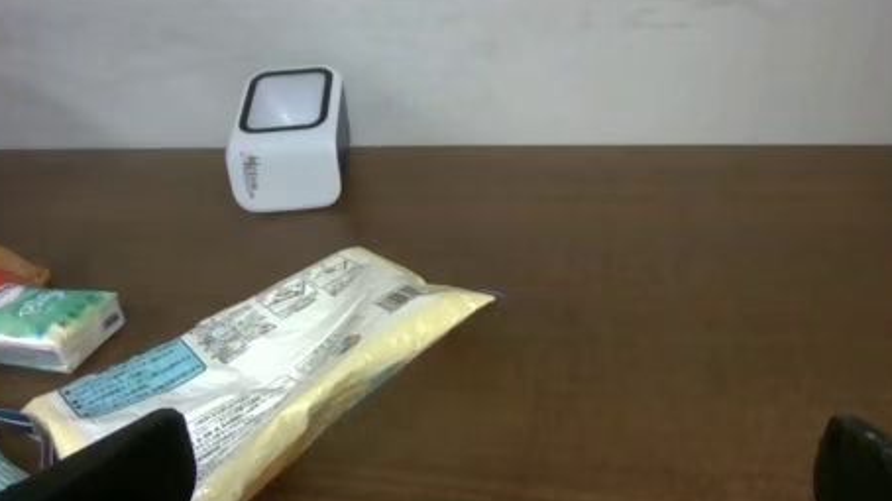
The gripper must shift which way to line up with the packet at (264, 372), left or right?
left
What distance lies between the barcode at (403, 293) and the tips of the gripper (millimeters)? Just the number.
273
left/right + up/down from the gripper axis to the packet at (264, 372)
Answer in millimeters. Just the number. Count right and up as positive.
-126, -145
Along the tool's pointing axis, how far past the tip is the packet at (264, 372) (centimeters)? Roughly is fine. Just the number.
20
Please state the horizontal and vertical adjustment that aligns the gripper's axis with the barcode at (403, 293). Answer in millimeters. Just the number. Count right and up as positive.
-57, -121
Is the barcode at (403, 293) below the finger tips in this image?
no
